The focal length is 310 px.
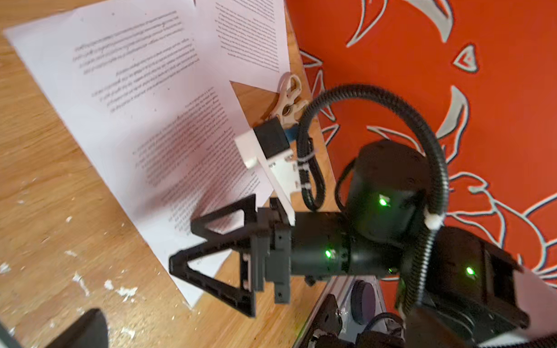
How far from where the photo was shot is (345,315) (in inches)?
25.35

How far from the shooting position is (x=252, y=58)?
46.1cm

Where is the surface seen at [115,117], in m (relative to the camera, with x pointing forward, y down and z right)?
(0.278, -0.051, -0.158)

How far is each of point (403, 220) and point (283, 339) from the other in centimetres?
30.6

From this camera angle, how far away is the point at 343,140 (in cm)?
69.3

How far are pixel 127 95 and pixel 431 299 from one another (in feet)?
1.049

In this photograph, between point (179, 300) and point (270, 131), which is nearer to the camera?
point (270, 131)

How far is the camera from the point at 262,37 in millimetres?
484

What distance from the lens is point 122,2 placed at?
28.9 cm

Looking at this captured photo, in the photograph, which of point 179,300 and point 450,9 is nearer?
point 179,300

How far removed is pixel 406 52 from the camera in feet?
1.870

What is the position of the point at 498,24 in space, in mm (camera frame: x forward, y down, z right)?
(496, -220, 342)

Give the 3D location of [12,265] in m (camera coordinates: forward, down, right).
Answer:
(0.209, 0.062, -0.194)

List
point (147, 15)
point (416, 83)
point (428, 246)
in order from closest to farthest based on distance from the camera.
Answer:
point (428, 246)
point (147, 15)
point (416, 83)

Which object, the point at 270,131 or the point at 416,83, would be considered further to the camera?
the point at 416,83

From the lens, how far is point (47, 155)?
0.230 meters

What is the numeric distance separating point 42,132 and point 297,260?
0.236 meters

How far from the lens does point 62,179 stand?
0.781 ft

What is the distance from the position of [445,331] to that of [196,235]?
0.280m

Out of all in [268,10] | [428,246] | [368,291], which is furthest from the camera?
[368,291]

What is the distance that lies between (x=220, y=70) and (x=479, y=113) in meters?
0.455

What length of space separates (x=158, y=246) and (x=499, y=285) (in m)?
0.300

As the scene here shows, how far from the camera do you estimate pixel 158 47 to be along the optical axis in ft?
1.060
